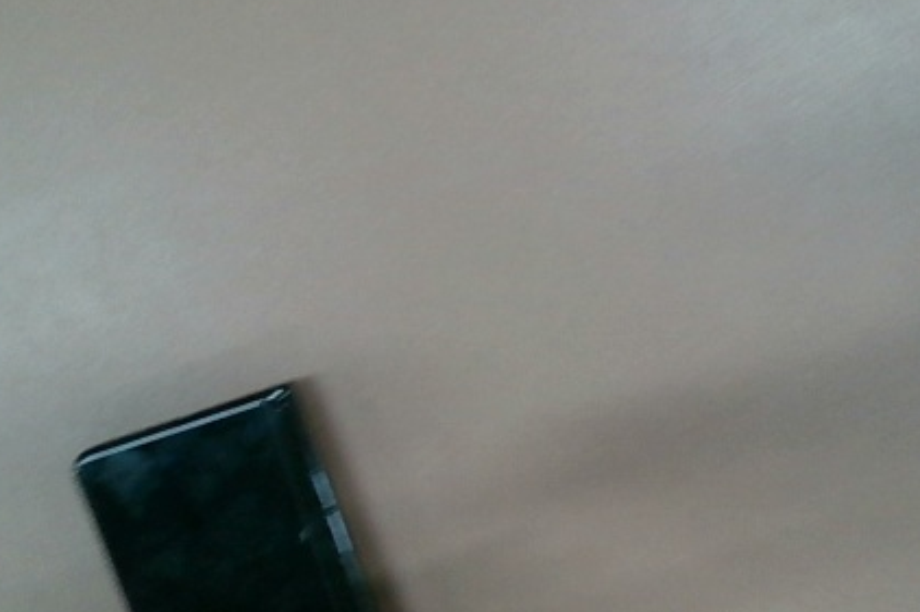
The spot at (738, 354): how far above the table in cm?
0.0 centimeters
